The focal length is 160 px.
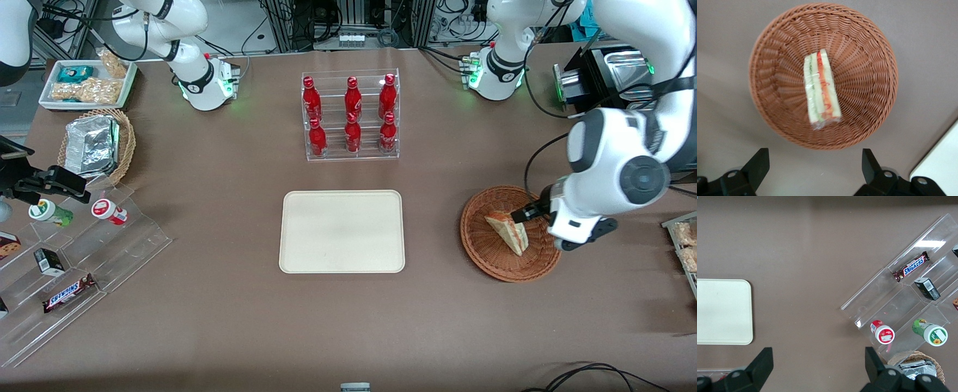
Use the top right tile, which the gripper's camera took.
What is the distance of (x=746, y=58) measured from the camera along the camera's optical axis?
1.187 feet

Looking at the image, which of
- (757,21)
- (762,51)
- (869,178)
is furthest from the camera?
(757,21)

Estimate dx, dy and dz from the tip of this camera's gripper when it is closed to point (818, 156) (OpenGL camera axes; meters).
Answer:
(-0.015, -0.103, -0.274)

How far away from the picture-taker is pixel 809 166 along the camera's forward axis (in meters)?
0.453

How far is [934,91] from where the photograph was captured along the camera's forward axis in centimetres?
34.6

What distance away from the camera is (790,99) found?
1.212 feet

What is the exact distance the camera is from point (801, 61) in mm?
340

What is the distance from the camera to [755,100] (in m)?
0.333

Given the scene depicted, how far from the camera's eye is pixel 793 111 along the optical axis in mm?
378

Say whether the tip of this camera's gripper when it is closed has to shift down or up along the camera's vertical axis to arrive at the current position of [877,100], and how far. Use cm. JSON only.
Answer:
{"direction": "up", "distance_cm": 5.3}

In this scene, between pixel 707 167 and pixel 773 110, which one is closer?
pixel 773 110

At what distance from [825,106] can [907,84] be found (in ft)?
0.674

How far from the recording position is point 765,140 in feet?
1.435

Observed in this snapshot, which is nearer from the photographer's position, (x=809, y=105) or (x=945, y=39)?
(x=809, y=105)

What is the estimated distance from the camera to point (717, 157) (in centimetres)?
47.5

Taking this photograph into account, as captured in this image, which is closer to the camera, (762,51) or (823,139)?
(762,51)

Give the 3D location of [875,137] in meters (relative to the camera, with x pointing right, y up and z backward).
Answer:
(0.118, -0.094, -0.400)

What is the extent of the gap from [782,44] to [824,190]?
42.6 cm

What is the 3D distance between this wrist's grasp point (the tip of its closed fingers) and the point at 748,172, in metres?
0.068

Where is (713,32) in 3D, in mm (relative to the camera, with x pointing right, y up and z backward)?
(-256, 149, -349)

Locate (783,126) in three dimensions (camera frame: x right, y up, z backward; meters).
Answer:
(-0.104, -0.059, -0.363)

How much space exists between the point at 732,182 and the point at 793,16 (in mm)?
264

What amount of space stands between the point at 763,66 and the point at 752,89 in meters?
0.051

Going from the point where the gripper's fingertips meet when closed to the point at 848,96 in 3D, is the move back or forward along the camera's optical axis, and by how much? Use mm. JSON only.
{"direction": "forward", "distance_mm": 193}

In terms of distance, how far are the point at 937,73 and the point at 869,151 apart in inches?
11.64

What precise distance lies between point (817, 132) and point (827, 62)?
17.2cm

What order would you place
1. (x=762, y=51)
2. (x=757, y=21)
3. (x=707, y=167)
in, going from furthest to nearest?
(x=707, y=167), (x=757, y=21), (x=762, y=51)
